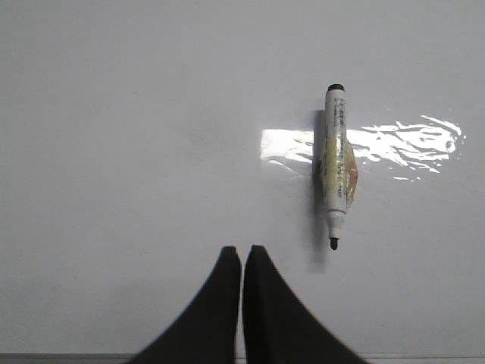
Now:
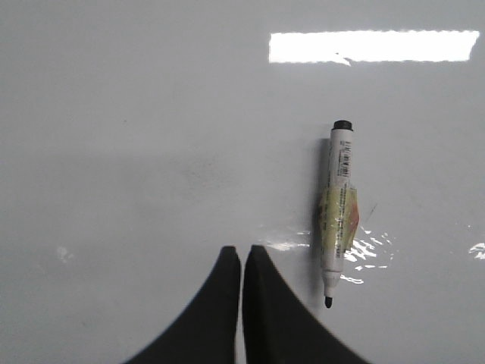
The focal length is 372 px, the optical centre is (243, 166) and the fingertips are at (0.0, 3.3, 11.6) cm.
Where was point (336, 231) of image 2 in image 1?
[336, 173]
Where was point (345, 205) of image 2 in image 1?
[344, 151]
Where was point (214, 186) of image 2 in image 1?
[218, 147]
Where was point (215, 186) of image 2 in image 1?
[219, 147]
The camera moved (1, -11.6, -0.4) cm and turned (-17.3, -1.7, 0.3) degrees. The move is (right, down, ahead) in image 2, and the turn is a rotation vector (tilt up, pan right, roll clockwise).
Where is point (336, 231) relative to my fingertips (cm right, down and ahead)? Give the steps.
Match in image 1: (336, 173)
Lens distortion: small
With the camera's turn undone = (336, 173) rotated by (17.3, 1.7, -0.3) degrees = (352, 57)
Shift in y = 57 - 231 = -174 px
Pixels from centre = 57 - 166 = -109 px
Depth = (focal length * move down - pixels from centre * move ahead) / shift = (372 * (-11.6) - (-109) * (-0.4)) / (-174) = (-4315.2 - 43.6) / (-174) = -4358.8 / (-174) = 25.1 cm
Right of the camera = (x - centre x) * depth / focal length = (336 - 243) * 25.1 / 372 = 6.3 cm
Down from the camera = (y - centre y) * depth / focal length = (231 - 166) * 25.1 / 372 = 4.4 cm
From the fingertips = (right, down, depth) - fingertips = (6.3, 4.4, 25.1) - (0.0, 3.3, 11.6) = (6.3, 1.1, 13.5) cm
Between the fingers? no
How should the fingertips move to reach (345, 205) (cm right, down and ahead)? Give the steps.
Match in image 1: (344, 151)
Lens distortion: small
With the camera's turn undone = (344, 151) rotated by (17.3, 1.7, -0.3) degrees = (362, 32)
Shift in y = 32 - 205 = -173 px
Pixels from centre = 32 - 166 = -134 px
Depth = (focal length * move down - pixels from centre * move ahead) / shift = (372 * (-11.6) - (-134) * (-0.4)) / (-173) = (-4315.2 - 53.6) / (-173) = -4368.8 / (-173) = 25.3 cm
Right of the camera = (x - centre x) * depth / focal length = (345 - 243) * 25.3 / 372 = 6.9 cm
Down from the camera = (y - centre y) * depth / focal length = (205 - 166) * 25.3 / 372 = 2.7 cm
From the fingertips = (right, down, depth) - fingertips = (6.9, 2.7, 25.3) - (0.0, 3.3, 11.6) = (6.9, -0.6, 13.7) cm
Between the fingers? no
